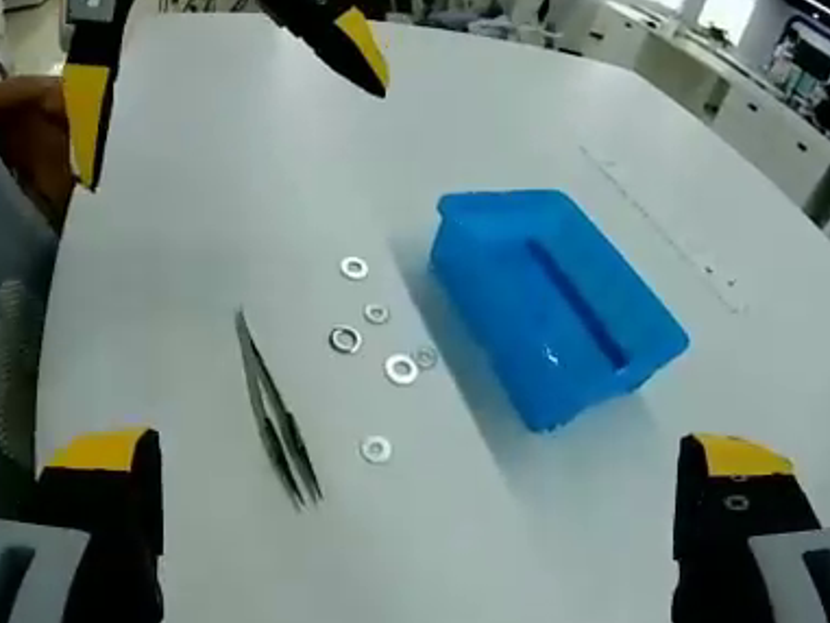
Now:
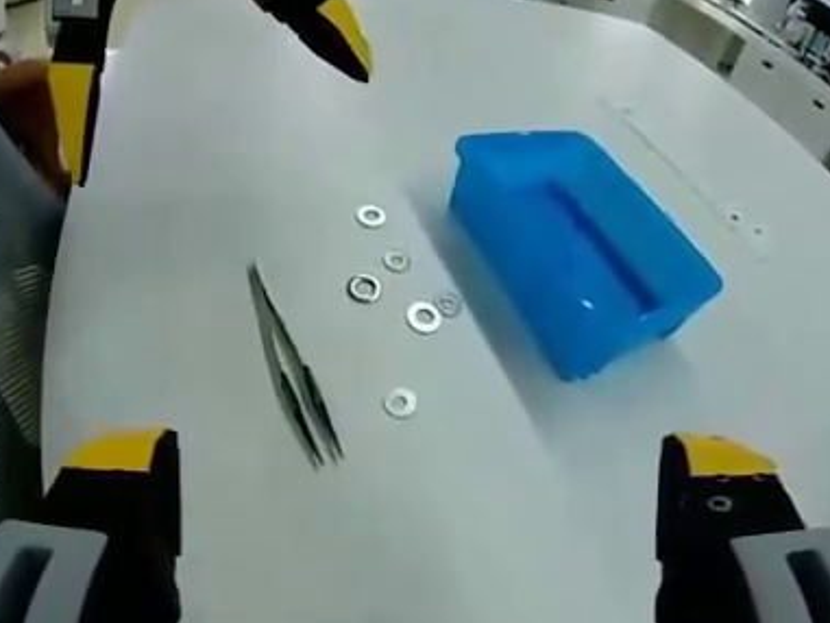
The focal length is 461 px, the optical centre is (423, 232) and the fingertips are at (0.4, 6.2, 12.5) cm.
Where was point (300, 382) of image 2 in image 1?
[284, 428]
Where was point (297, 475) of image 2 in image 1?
[279, 514]
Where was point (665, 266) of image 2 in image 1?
[635, 324]
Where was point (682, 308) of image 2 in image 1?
[649, 364]
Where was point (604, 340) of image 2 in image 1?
[573, 394]
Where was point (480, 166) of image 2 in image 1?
[460, 224]
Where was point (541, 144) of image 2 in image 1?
[520, 204]
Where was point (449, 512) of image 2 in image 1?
[421, 552]
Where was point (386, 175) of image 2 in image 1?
[370, 226]
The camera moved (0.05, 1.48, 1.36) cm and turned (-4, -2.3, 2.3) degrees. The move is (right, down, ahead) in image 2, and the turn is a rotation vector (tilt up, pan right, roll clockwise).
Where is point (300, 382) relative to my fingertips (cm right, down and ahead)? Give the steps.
Same point in image 1: (284, 428)
Lens distortion: too large to triangulate
Depth ≈ 20.9 cm
Right of the camera ≈ -5.9 cm
Down from the camera ≈ 7.3 cm
From the fingertips = (right, down, depth) − fingertips = (-5.9, 7.3, 20.9) − (0.4, 6.2, 12.5) = (-6.3, 1.1, 8.4) cm
If I closed now, would that point be between the fingertips? no
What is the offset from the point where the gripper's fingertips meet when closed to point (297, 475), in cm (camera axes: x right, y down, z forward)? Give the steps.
Same point in image 1: (279, 514)
Lens distortion: too large to triangulate
Depth ≈ 17.5 cm
Right of the camera ≈ -5.5 cm
Down from the camera ≈ 10.6 cm
From the fingertips = (right, down, depth) − fingertips = (-5.5, 10.6, 17.5) − (0.4, 6.2, 12.5) = (-5.9, 4.4, 5.0) cm
If I closed now, would that point be between the fingertips? no
